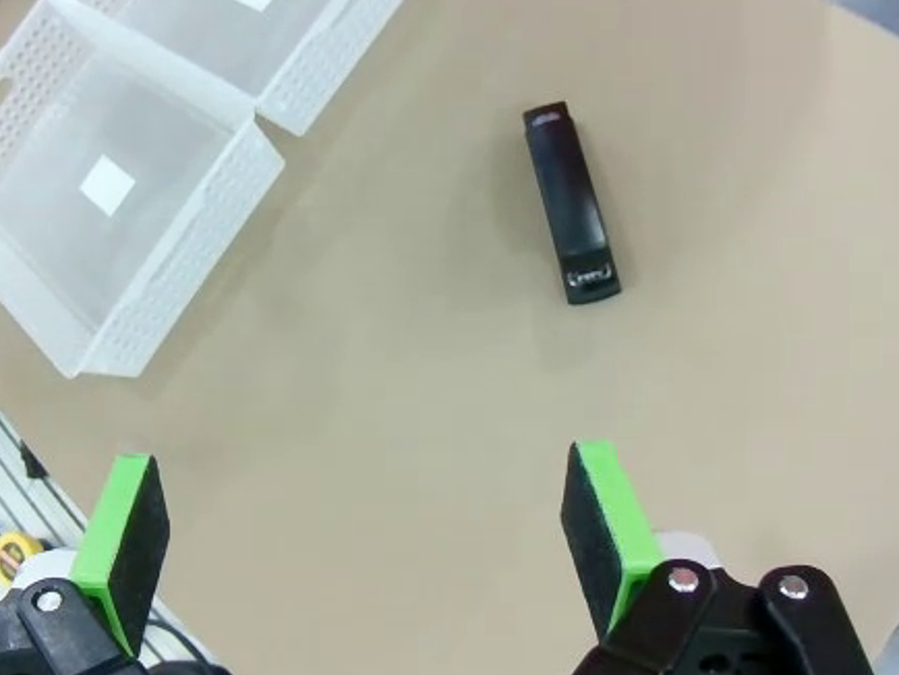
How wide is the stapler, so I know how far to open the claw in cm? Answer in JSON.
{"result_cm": 3.0}
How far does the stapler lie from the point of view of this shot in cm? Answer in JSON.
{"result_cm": 41.1}
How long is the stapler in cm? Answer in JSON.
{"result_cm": 11.9}
